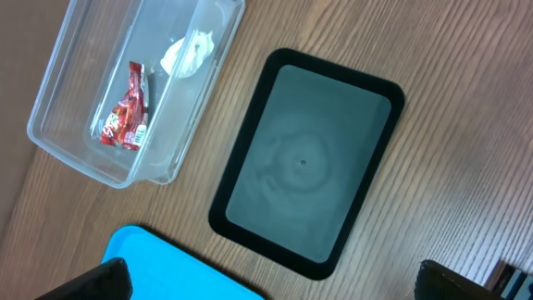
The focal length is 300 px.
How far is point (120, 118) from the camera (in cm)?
45.3
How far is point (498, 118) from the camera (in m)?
0.373
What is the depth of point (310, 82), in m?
0.426
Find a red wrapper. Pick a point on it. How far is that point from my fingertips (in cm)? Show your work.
Where the fingertips would meet: at (270, 275), depth ≈ 9.5 cm
Red wrapper: at (124, 128), depth ≈ 45.6 cm
Forward = object depth − fingertip depth = 45.6 − 9.5 = 36.1 cm
Right of the fingertips ≈ -22.4 cm
Down from the fingertips ≈ -9.2 cm
Total distance = √(forward² + right² + down²) = √(36.1² + (-22.4)² + (-9.2)²) = 43.5 cm
